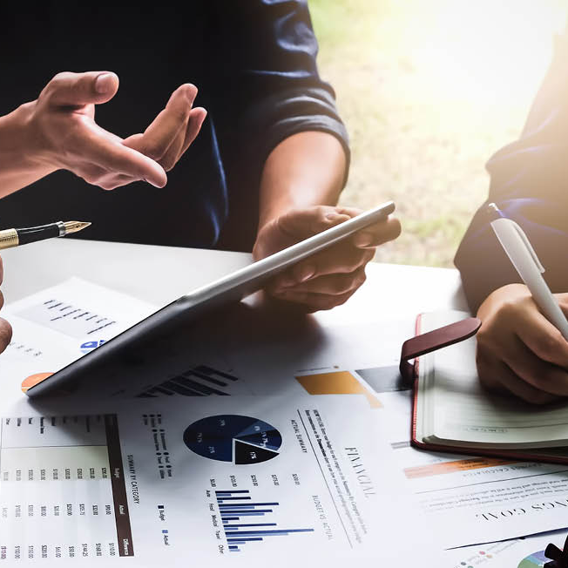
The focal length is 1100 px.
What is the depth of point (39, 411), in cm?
66.6
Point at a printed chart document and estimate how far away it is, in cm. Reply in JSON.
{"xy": [158, 483], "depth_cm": 60.3}
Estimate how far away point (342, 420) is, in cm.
66.6
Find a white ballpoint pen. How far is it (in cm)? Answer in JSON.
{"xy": [534, 276], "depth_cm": 69.5}
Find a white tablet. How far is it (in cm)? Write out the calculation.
Position in the image: (206, 299)
Edges: (27, 390), (395, 205)
Span in pixels = √((395 − 27)² + (390 − 205)²) = 412 px
Actual span ≈ 24.0 cm
Distance from the camera = focal length × actual span / span in pixels = 1100 × 24.0 / 412 = 64.1 cm
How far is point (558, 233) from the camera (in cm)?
80.8
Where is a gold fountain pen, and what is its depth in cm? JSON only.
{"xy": [23, 235], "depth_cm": 63.7}
